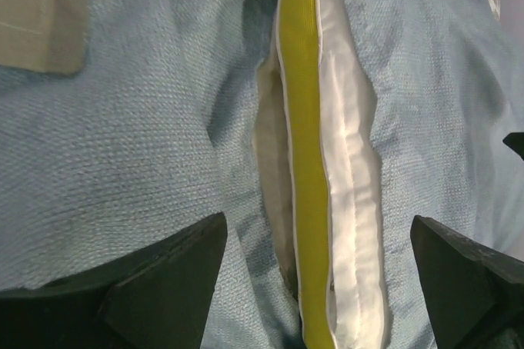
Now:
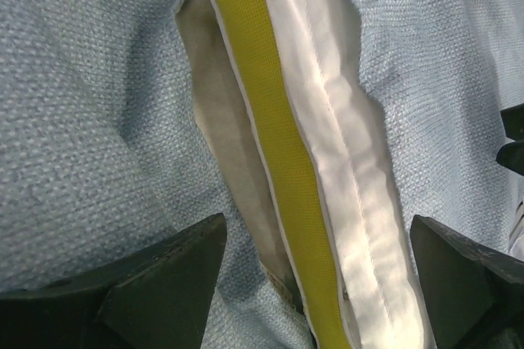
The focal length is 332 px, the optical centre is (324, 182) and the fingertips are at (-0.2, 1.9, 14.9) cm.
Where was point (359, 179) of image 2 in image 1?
[357, 204]
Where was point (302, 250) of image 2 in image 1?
[306, 248]
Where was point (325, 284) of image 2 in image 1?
[318, 276]
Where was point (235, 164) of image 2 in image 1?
[270, 177]
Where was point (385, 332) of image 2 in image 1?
[355, 318]
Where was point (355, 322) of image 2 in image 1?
[335, 307]
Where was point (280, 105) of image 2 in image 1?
[313, 143]
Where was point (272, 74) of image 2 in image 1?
[312, 120]
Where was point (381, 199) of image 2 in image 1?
[370, 221]
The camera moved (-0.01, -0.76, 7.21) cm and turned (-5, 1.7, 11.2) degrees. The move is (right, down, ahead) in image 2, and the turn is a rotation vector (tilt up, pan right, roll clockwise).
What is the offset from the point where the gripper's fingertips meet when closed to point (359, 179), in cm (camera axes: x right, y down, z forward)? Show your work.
Same point in image 1: (357, 204)
Lens distortion: small
Without the rotation = (357, 204) rotated by (5, -1.7, -11.2) degrees = (348, 169)
Disparity in x = 348 − 359 = -11 px
Pixels from centre = 348 − 324 = 24 px
Depth = (focal length × move right − pixels from centre × move ahead) ÷ disparity = (332 × (-0.01) − 24 × 7.21) ÷ (-11) = (-3.32 − 173.04) ÷ (-11) = -176.36 ÷ (-11) = 16.0 cm
Right of the camera = (x − centre x) × depth ÷ focal length = (359 − 324) × 16.0 ÷ 332 = 1.7 cm
Down from the camera = (y − centre y) × depth ÷ focal length = (179 − 182) × 16.0 ÷ 332 = -0.1 cm
Offset = (right, down, depth) − fingertips = (1.7, -0.1, 16.0) − (-0.2, 1.9, 14.9) = (1.9, -2.0, 1.1) cm
Would closing now pinch that exact spot? no
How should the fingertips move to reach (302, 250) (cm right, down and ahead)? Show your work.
Same point in image 1: (306, 248)
Lens distortion: small
Without the rotation = (306, 248) rotated by (5, -1.7, -11.2) degrees = (307, 222)
Disparity in y = 222 − 250 = -28 px
Pixels from centre = 222 − 182 = 40 px
Depth = (focal length × move down − pixels from centre × move ahead) ÷ disparity = (332 × (-0.76) − 40 × 7.21) ÷ (-28) = (-252.32 − 288.4) ÷ (-28) = -540.72 ÷ (-28) = 19.3 cm
Right of the camera = (x − centre x) × depth ÷ focal length = (302 − 324) × 19.3 ÷ 332 = -1.3 cm
Down from the camera = (y − centre y) × depth ÷ focal length = (250 − 182) × 19.3 ÷ 332 = 4.0 cm
Offset = (right, down, depth) − fingertips = (-1.3, 4.0, 19.3) − (-0.2, 1.9, 14.9) = (-1.1, 2.1, 4.4) cm
Would closing now pinch that exact spot? no
